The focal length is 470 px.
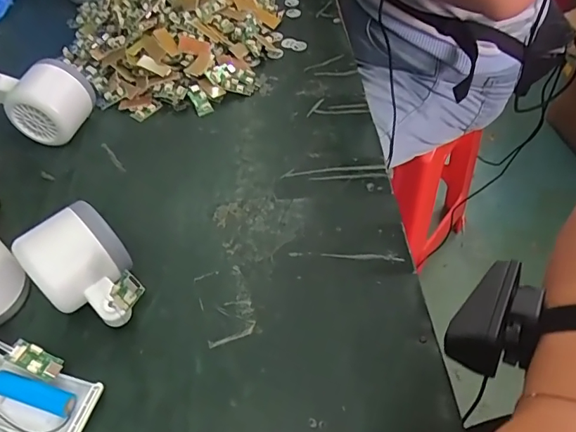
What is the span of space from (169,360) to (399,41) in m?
0.579

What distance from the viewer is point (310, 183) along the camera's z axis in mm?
391

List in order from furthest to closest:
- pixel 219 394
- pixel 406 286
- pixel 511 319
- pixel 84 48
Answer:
pixel 84 48
pixel 406 286
pixel 219 394
pixel 511 319

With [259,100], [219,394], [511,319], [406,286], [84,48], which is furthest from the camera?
[84,48]

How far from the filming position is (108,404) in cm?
28.0

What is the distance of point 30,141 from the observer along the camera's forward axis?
0.426 metres

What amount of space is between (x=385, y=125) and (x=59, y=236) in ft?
1.657

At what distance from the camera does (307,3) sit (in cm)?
56.4

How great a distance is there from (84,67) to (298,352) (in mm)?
386

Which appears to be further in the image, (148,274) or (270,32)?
(270,32)

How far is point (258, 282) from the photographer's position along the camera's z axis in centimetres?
33.3

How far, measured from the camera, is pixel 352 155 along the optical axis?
40.4 centimetres

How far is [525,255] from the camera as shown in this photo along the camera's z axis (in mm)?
1169

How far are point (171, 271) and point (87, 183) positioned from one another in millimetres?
123

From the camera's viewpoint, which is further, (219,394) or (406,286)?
(406,286)

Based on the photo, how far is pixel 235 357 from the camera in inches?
11.83

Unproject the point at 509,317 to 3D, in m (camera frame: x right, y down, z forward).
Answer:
(0.120, 0.055, 0.254)

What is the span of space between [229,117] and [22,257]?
228 mm

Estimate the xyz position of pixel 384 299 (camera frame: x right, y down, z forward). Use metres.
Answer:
(0.066, 0.057, 0.320)

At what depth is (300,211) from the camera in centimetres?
37.2

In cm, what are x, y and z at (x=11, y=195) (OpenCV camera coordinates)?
(-23.1, -1.7, 39.3)

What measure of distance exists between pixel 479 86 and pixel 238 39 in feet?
1.322

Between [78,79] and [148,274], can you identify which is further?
[78,79]
